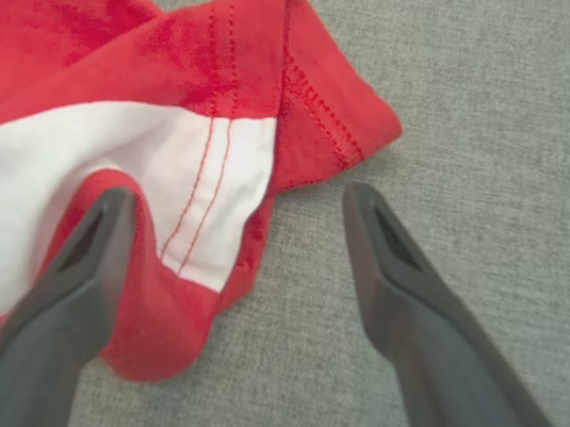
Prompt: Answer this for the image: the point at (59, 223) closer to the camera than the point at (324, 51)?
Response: yes

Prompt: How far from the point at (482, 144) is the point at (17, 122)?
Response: 127 millimeters

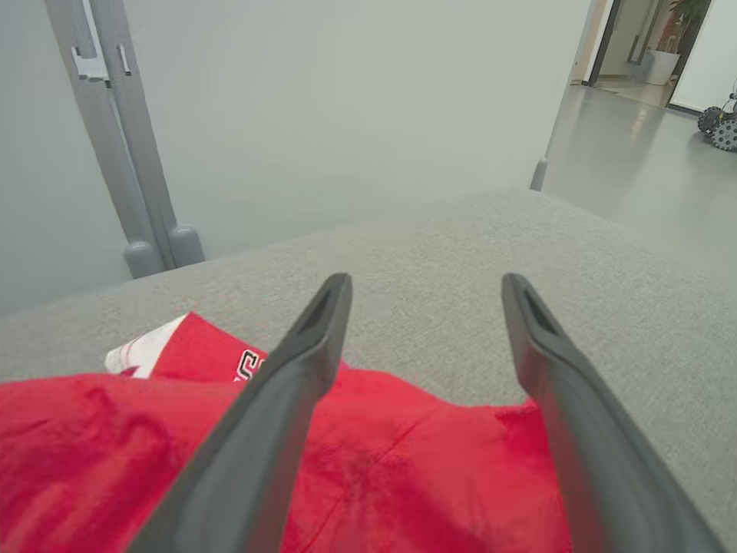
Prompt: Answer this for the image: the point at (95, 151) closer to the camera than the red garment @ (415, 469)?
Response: no

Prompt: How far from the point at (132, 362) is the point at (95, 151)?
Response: 424 millimeters

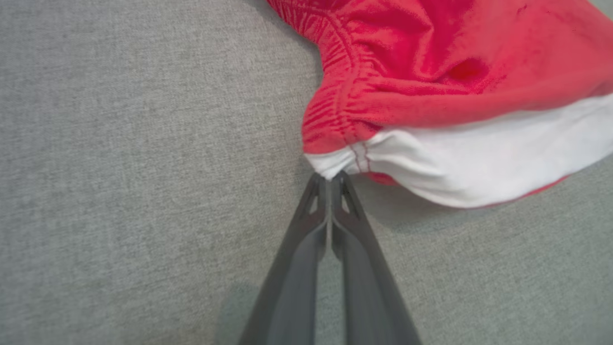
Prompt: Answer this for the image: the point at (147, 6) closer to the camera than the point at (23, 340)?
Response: no

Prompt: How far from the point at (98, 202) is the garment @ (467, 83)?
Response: 167 millimeters

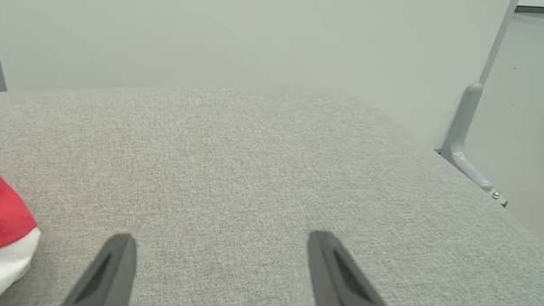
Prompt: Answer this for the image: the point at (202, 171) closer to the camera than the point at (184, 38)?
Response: yes

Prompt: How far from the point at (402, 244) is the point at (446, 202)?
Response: 78 millimeters

